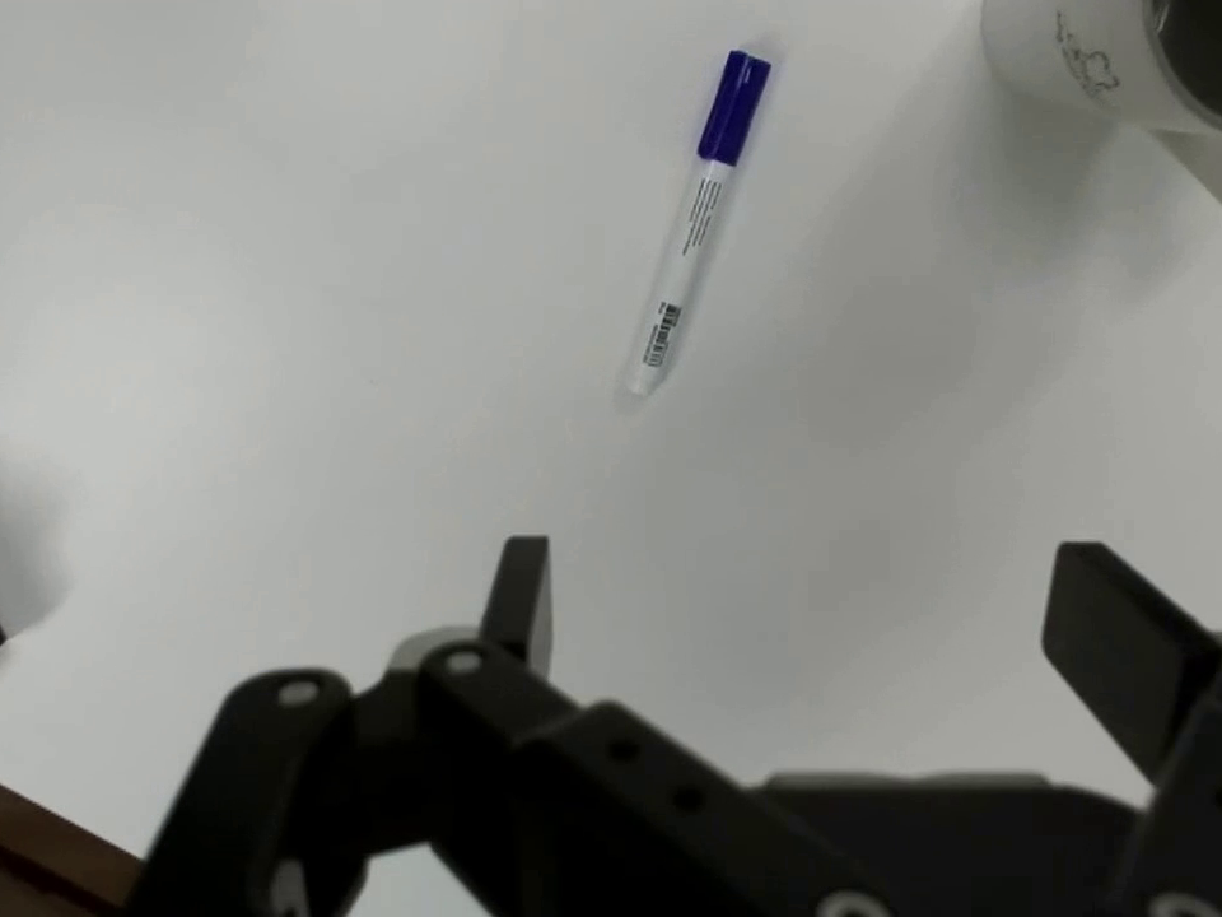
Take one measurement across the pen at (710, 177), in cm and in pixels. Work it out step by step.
Actual size: about 13.4 cm
Edges: (639, 396), (751, 56)
Size in pixels = sqrt((751 - 639)^2 + (396 - 56)^2) = 358 px
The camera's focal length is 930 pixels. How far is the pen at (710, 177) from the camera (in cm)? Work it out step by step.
Distance from the camera = focal length * actual size / size in pixels = 930 * 13.4 / 358 = 34.8 cm
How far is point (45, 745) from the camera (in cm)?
45.1
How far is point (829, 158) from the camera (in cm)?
35.8
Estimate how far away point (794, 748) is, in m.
0.457
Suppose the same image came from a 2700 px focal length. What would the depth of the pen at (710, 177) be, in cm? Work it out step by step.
Distance from the camera = focal length * actual size / size in pixels = 2700 * 13.4 / 358 = 101.1 cm
